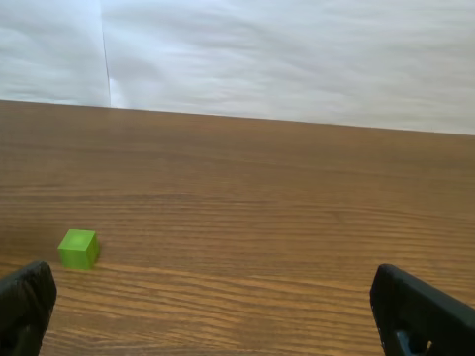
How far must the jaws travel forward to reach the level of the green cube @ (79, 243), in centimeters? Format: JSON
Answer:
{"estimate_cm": 16.6}
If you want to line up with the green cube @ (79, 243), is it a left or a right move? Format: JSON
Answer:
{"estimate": "left"}
